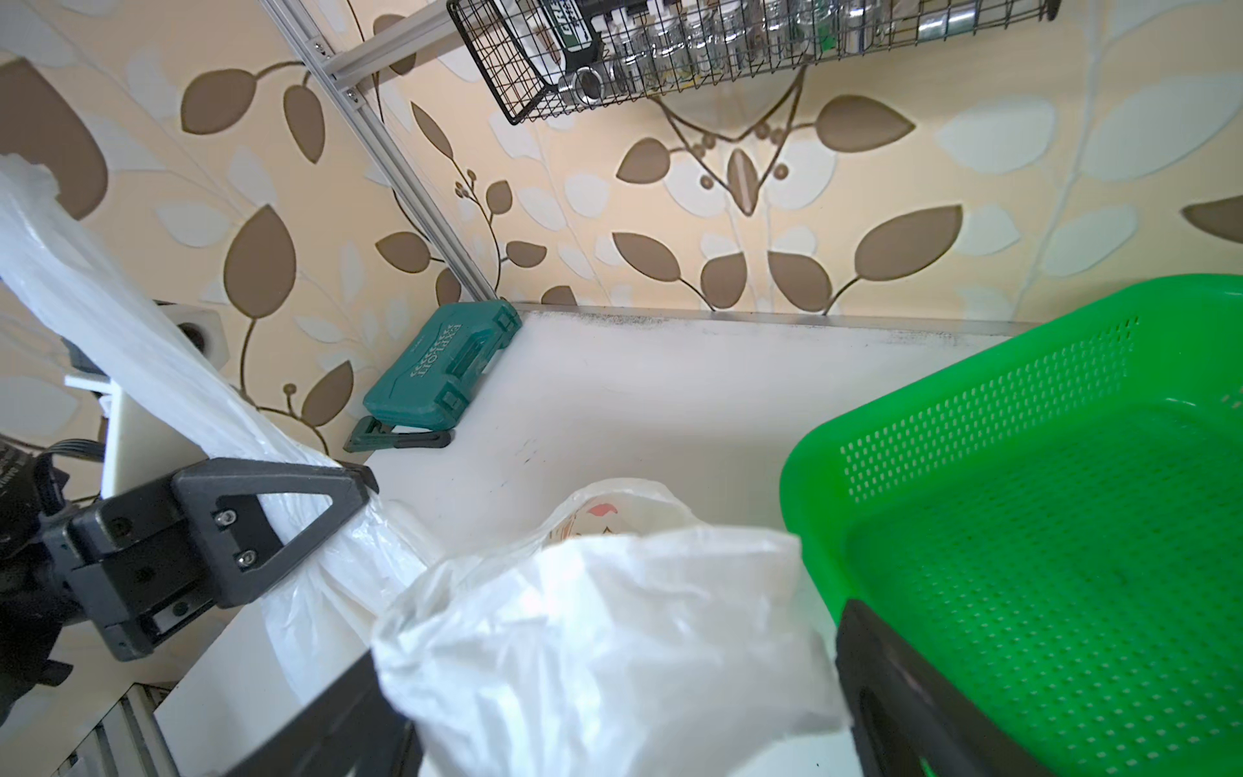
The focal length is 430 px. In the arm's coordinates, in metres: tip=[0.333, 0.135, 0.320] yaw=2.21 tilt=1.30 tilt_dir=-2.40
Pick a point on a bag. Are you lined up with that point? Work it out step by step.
Bag: at (537, 697)
Spot straight below the gripper: (634, 628)
Error right in the picture ≈ -0.008 m
Error up in the picture ≈ -0.017 m
Picture right, in the arm's axes = (cos(yaw), sin(yaw)) = (cos(2.21), sin(2.21)) = (-0.597, 0.803)
Picture up, in the arm's axes = (-sin(yaw), cos(yaw)) = (-0.803, -0.597)
Move = error right * picture right + error up * picture up = -0.008 * (-0.597, 0.803) + (-0.017) * (-0.803, -0.597) = (0.018, 0.004) m
Goal = tip + move = (0.333, 0.135) + (0.018, 0.004) = (0.351, 0.139) m
Distance to move = sqrt(0.018^2 + 0.004^2) = 0.018 m
Lined up (within 0.02 m)? 0.018 < 0.02, so yes
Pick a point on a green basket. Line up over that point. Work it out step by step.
Green basket: at (1020, 503)
Spot straight below the gripper: (634, 628)
Error right in the picture ≈ 0.218 m
Error up in the picture ≈ 0.157 m
Picture right, in the arm's axes = (cos(yaw), sin(yaw)) = (cos(2.21), sin(2.21)) = (-0.597, 0.803)
Picture up, in the arm's axes = (-sin(yaw), cos(yaw)) = (-0.803, -0.597)
Move = error right * picture right + error up * picture up = 0.218 * (-0.597, 0.803) + 0.157 * (-0.803, -0.597) = (-0.256, 0.081) m
Goal = tip + move = (0.333, 0.135) + (-0.256, 0.081) = (0.077, 0.216) m
Distance to move = sqrt((-0.256)^2 + 0.081^2) = 0.269 m
Lined up already (within 0.02 m)? 0.269 >= 0.02, so no
